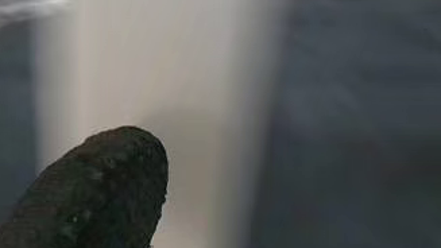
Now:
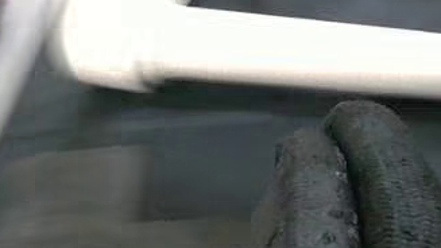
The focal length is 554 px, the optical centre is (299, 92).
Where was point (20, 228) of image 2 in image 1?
out of view
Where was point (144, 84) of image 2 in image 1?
out of view
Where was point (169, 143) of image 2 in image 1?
out of view
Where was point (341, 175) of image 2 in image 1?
on the gripper
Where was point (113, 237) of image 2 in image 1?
out of view
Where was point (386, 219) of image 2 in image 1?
on the gripper
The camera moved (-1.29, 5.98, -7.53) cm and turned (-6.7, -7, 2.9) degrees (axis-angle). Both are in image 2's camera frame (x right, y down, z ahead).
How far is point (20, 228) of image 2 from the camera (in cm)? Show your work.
Match in image 1: out of view, so can't triangulate
Depth by eye ≈ 22.8 cm
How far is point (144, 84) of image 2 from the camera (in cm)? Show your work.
Match in image 1: out of view, so can't triangulate
Depth by eye ≈ 30.1 cm
